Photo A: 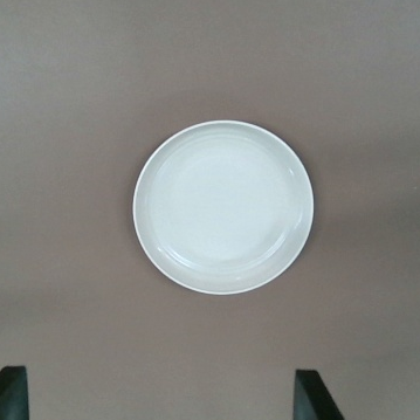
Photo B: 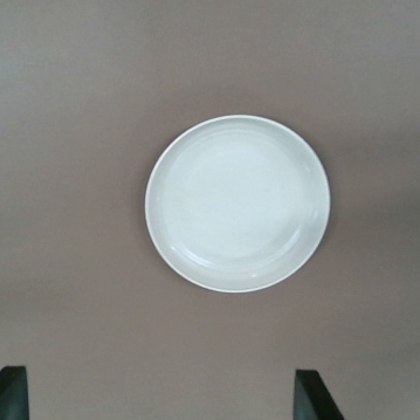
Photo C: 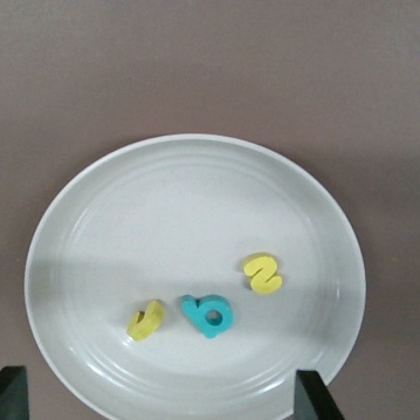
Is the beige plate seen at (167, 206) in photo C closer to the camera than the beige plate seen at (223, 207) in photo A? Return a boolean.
true
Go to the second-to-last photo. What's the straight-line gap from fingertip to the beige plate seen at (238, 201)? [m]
approximately 0.355 metres
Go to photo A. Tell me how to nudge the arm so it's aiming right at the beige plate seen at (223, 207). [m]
0.046 metres to the right; 0.027 metres up
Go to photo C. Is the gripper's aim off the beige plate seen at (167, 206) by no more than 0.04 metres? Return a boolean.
false
